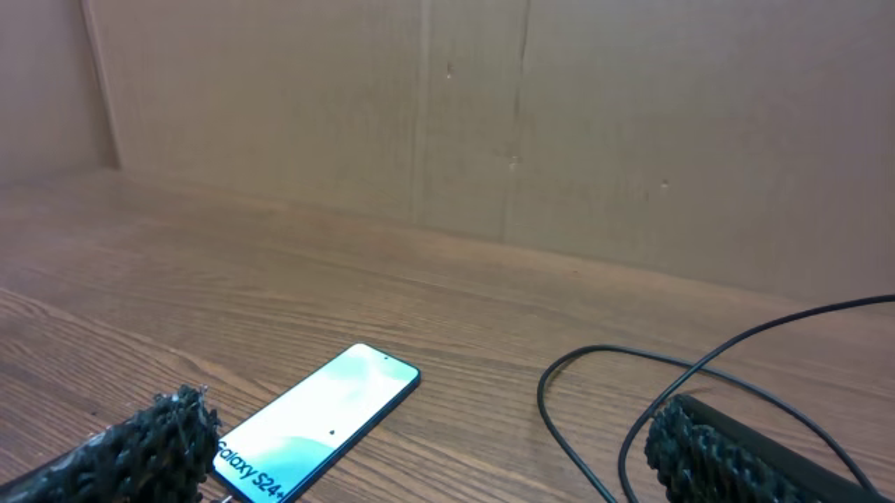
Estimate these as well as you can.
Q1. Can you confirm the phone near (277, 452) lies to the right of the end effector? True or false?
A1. False

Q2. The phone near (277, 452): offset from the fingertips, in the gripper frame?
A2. Left: 112 mm, then down: 178 mm, then forward: 146 mm

